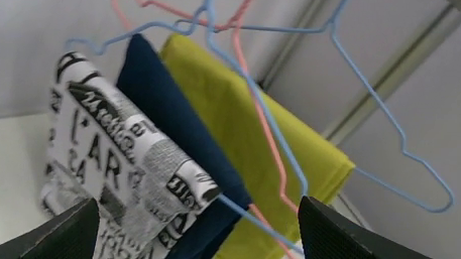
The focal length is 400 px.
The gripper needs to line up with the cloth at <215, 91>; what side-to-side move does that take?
right 0.021 m
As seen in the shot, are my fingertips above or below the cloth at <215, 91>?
below
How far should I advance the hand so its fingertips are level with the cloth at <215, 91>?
0.325 m
